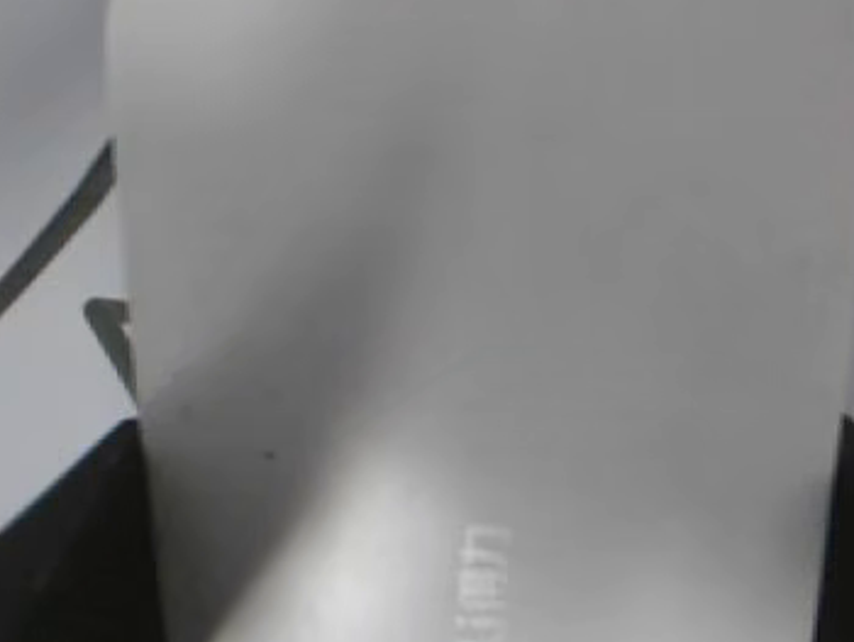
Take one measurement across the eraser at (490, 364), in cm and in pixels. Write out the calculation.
Real span ≈ 6.0 cm
Opposite edges: (137, 364), (845, 364)
Apparent span = 845 - 137 = 708 px
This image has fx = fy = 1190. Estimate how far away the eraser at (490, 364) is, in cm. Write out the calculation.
Depth = focal length × real span / apparent span = 1190 × 6.0 / 708 = 10.1 cm
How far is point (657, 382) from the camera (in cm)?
10.1
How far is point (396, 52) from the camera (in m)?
0.095
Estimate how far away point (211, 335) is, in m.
0.102
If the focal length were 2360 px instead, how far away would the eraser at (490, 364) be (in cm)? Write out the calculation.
Depth = focal length × real span / apparent span = 2360 × 6.0 / 708 = 20.0 cm
